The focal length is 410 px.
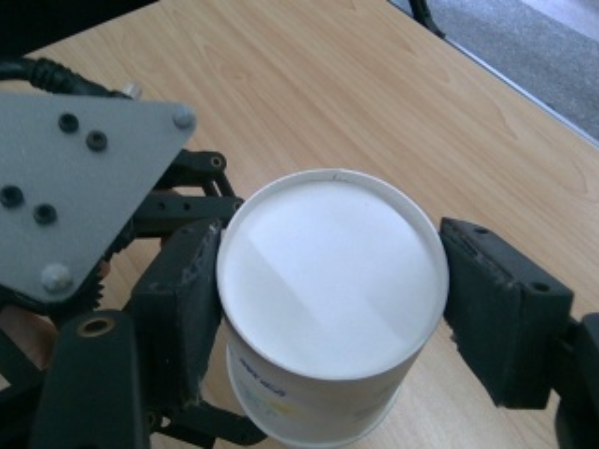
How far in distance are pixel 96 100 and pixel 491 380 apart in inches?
4.30

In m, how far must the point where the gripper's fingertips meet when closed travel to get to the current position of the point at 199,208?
0.076

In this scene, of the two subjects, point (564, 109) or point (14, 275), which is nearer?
point (14, 275)

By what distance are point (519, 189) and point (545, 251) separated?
0.184 ft

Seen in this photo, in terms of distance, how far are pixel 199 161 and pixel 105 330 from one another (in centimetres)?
12.0

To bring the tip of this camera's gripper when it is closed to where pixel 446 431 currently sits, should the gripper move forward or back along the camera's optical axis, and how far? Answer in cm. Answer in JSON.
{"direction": "forward", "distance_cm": 13.4}

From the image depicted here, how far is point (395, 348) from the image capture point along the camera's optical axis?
0.078 meters

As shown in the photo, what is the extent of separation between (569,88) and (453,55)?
3.670 feet

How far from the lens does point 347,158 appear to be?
1.146 feet

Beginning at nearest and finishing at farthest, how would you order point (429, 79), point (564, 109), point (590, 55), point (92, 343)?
point (92, 343) < point (429, 79) < point (564, 109) < point (590, 55)

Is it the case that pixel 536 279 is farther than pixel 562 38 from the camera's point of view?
No

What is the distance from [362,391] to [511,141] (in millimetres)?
344

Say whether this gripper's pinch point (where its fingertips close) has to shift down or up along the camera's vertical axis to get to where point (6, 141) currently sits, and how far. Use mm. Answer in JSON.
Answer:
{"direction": "up", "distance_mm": 26}

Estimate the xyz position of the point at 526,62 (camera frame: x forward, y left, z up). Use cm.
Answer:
(132.6, -73.9, 52.7)

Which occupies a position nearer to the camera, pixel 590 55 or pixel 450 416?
pixel 450 416

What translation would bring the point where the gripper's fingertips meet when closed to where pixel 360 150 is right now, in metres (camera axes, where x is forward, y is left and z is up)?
(0.241, -0.045, 0.070)

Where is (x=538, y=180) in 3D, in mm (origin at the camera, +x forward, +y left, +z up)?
(336, -196, 36)

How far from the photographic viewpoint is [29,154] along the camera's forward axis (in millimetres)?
94

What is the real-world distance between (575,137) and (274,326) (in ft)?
1.270

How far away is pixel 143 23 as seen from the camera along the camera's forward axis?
1.456 feet

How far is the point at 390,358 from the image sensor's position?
0.077 m

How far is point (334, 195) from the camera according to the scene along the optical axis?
9.5 cm

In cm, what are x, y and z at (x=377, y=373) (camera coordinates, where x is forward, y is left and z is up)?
(7.4, -1.4, -2.7)

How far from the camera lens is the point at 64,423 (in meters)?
0.048

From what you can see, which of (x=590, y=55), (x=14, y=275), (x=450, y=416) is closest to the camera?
(x=14, y=275)

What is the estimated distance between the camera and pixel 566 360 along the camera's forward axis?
6.7 cm

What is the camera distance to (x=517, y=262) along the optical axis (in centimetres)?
7.7
